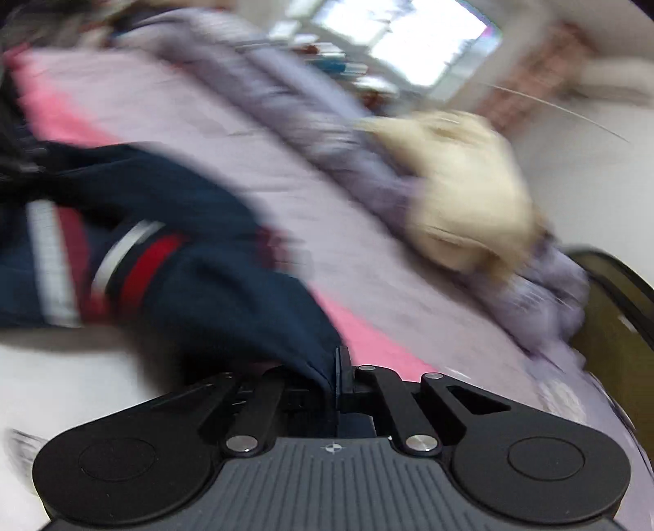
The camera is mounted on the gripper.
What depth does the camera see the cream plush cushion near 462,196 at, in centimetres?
It's roughly 63.8 centimetres from the lens.

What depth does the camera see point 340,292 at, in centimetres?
It's roughly 46.3 centimetres from the lens.

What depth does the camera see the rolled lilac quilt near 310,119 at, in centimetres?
It's roughly 71.0 centimetres from the lens.

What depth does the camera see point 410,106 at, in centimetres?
It's roughly 203.6 centimetres from the lens.

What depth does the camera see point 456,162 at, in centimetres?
It's roughly 70.2 centimetres from the lens.

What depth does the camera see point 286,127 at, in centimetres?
It's roughly 71.4 centimetres from the lens.

